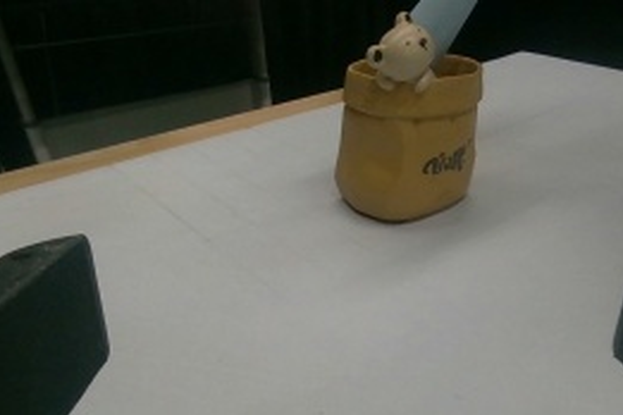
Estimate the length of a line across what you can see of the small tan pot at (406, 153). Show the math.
Physical size ≈ 7.4 cm
Edge pixels: (342, 129), (472, 143)
Size in the image = sqrt((472 - 342)^2 + (143 - 129)^2) = 131 px
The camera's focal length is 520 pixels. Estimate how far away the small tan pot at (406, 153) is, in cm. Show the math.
Distance = focal length * physical size / size in the image = 520 * 7.4 / 131 = 29.4 cm
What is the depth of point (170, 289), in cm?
25.0
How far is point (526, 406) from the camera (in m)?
0.186
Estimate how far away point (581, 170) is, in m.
0.354
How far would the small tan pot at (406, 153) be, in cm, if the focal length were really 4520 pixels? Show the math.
Distance = focal length * physical size / size in the image = 4520 * 7.4 / 131 = 255.3 cm
